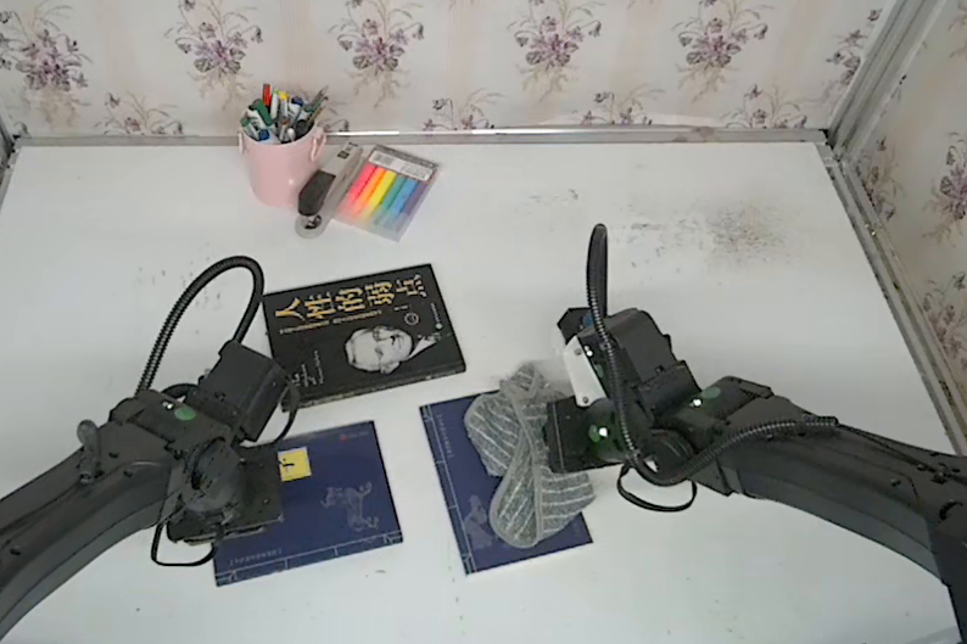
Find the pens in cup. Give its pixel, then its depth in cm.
(274, 116), 112.8 cm
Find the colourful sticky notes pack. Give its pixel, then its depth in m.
(385, 192), 1.165 m
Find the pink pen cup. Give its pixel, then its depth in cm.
(278, 169), 112.7 cm
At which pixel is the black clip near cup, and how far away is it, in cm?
(309, 220), 112.7 cm
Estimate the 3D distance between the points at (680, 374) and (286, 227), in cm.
57.9
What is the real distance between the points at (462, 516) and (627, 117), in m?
0.66
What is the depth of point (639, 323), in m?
0.72
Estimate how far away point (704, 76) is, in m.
1.23
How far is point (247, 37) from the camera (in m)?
1.17
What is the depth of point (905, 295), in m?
1.14
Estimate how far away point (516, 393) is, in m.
0.93
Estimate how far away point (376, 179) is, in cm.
118.2
